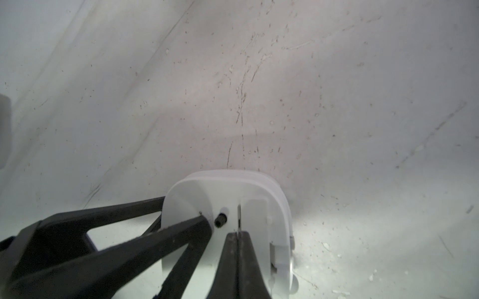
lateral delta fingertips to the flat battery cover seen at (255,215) right 1.1 centimetres
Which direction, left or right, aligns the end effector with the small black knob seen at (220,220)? left
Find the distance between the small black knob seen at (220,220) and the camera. approximately 10.3 centimetres
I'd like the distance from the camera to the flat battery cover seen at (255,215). approximately 10.3 centimetres
